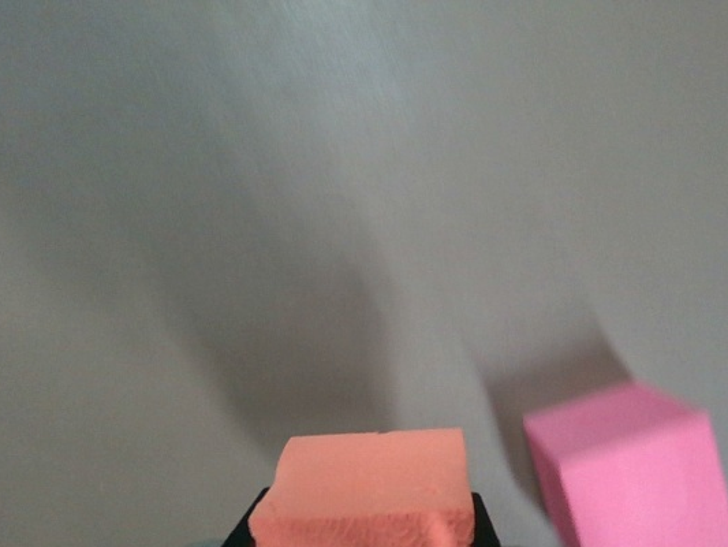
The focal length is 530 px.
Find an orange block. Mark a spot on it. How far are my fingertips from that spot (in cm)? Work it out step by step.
Where the fingertips would meet: at (371, 534), depth ≈ 16.4 cm
Orange block: at (362, 525), depth ≈ 12.5 cm
Ahead = object depth - fingertip depth = 12.5 - 16.4 = -3.9 cm
Right of the fingertips ≈ 0.0 cm
Down from the fingertips ≈ -1.7 cm
Distance = √(ahead² + right² + down²) = √((-3.9)² + 0.0² + (-1.7)²) = 4.3 cm
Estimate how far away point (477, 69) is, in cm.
23.4
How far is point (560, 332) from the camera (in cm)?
25.1
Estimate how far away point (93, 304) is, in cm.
24.2
